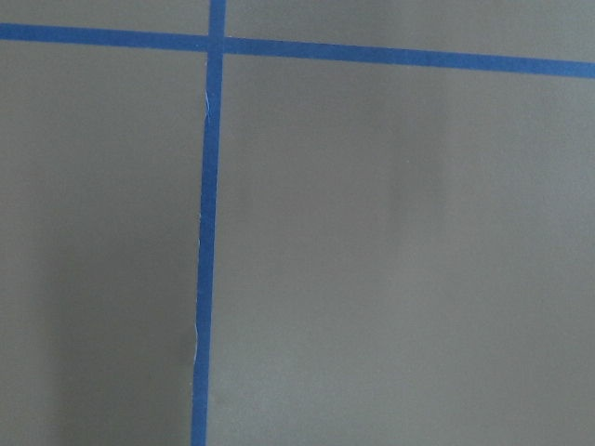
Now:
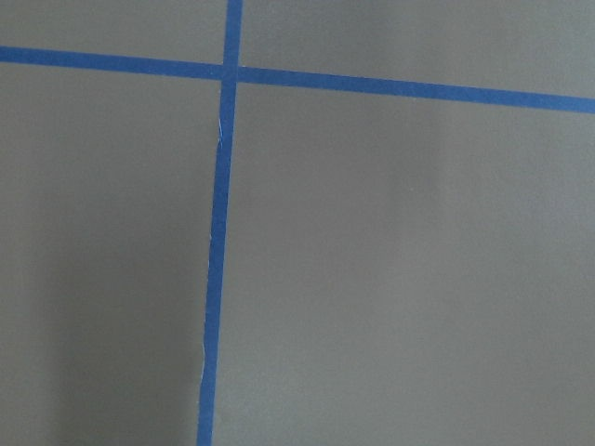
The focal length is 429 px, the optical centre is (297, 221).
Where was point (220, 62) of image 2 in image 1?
[206, 33]
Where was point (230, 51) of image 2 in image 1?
[215, 21]
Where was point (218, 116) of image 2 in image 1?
[204, 90]
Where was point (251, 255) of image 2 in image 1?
[243, 232]
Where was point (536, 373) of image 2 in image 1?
[539, 349]
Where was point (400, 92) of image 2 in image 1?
[393, 60]
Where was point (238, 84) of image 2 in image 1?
[225, 55]
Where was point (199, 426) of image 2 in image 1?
[194, 407]
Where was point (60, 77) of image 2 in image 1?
[41, 53]
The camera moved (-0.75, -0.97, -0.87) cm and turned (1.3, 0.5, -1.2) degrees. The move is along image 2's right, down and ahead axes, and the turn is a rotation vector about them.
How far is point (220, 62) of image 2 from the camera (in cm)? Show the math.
Same point in image 1: (206, 33)
Lens distortion: small
With the camera's turn undone = (206, 33) rotated by (-1.3, -0.5, 1.2) degrees = (207, 42)
Shift in y = 42 − 62 = -20 px
Pixels from centre = 42 − 221 = -179 px
Depth = (focal length × move down − pixels from centre × move ahead) / shift = (429 × (-0.97) − (-179) × (-0.87)) / (-20) = (-416.13 − 155.73) / (-20) = -571.86 / (-20) = 28.6 cm
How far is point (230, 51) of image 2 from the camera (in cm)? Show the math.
Same point in image 1: (215, 21)
Lens distortion: small
With the camera's turn undone = (215, 21) rotated by (-1.3, -0.5, 1.2) degrees = (216, 31)
Shift in y = 31 − 51 = -20 px
Pixels from centre = 31 − 221 = -190 px
Depth = (focal length × move down − pixels from centre × move ahead) / shift = (429 × (-0.97) − (-190) × (-0.87)) / (-20) = (-416.13 − 165.3) / (-20) = -581.43 / (-20) = 29.1 cm
